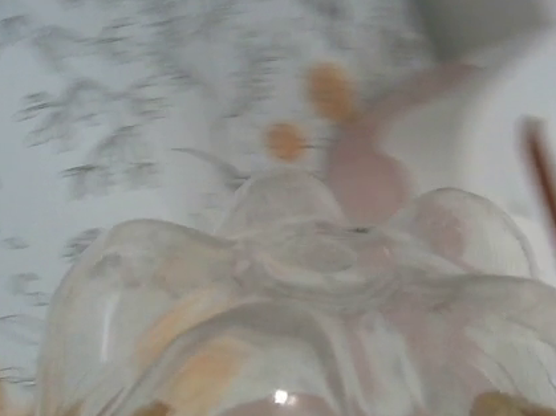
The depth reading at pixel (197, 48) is 0.23 m.
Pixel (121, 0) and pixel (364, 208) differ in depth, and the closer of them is pixel (121, 0).
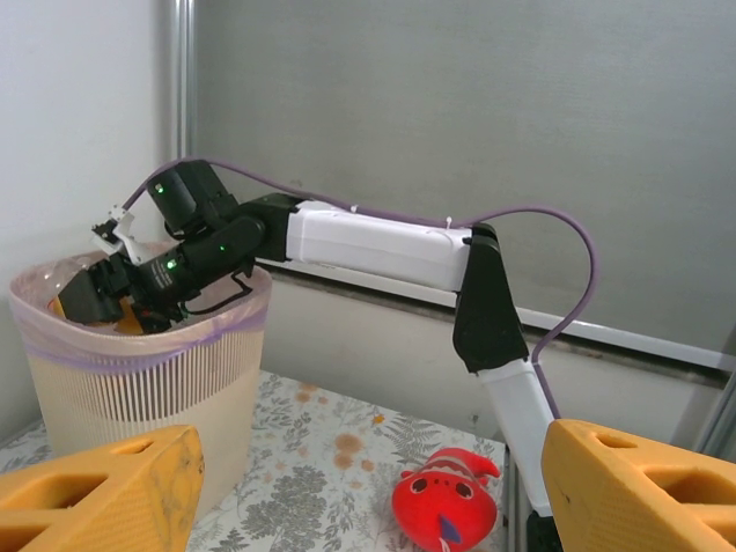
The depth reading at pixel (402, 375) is 0.99 m.
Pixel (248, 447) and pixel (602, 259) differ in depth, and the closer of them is pixel (248, 447).
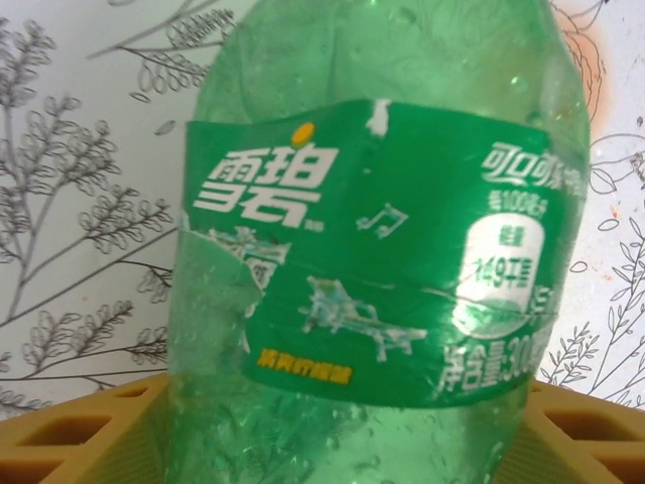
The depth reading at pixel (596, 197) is 0.12 m.
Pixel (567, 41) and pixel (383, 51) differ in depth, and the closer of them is pixel (383, 51).
